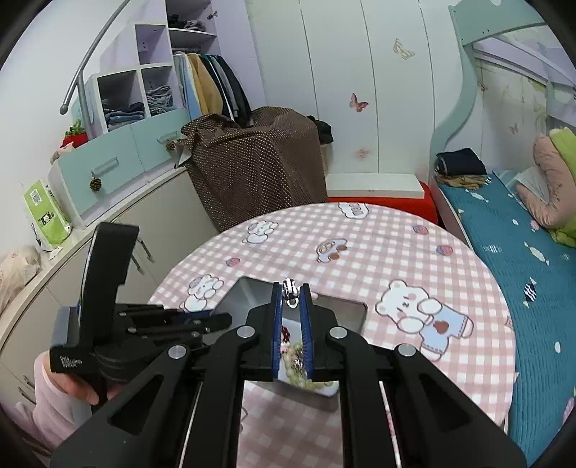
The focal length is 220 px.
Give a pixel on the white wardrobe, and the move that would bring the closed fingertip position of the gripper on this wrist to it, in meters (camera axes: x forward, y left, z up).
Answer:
[341,90], offset (1.046, -0.342, 0.952)

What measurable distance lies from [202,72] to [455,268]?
1.366 metres

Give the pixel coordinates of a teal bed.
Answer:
(521,234)

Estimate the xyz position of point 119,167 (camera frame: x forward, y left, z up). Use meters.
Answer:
(0.687, 0.687, 0.274)

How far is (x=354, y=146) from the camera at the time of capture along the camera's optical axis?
137.3cm

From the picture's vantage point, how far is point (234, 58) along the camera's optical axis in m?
1.133

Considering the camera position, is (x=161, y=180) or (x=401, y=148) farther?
(x=401, y=148)

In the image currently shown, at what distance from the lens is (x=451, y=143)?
3.537 ft

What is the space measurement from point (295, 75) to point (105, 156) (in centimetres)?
121.1

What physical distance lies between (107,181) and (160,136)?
0.349 metres

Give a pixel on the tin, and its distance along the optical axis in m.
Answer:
[248, 292], 0.255 m

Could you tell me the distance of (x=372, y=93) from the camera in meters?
1.123

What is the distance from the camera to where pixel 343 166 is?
1.480m

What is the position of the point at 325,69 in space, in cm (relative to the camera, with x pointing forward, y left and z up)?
(111.8, -24.2, 104.7)

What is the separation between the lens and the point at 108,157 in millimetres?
624

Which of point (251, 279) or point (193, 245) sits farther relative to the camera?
point (193, 245)

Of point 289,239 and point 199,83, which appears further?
point 199,83

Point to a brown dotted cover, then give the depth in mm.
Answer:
[252, 162], 822 mm

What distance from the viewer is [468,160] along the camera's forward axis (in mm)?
933

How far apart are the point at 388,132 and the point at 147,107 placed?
4.578 feet

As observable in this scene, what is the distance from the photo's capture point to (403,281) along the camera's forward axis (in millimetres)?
275
